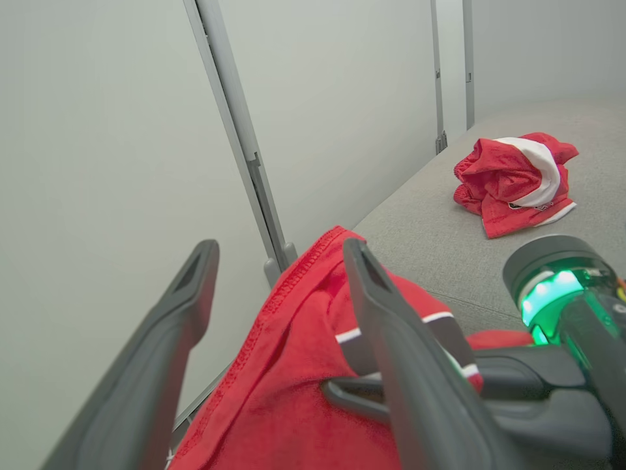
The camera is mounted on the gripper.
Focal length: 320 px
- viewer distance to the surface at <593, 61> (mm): 1057
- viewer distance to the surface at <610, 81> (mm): 1052
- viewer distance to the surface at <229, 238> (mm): 705
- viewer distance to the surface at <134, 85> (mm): 499
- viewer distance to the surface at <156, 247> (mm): 574
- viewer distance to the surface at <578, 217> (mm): 467
